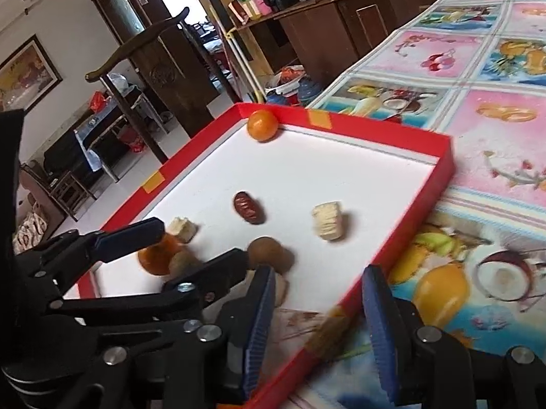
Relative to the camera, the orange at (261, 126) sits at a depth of 29.7 centimetres.
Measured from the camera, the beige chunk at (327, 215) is 18.3 centimetres away.
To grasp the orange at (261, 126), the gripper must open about 3.0 centimetres.
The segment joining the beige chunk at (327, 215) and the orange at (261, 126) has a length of 15.0 centimetres.
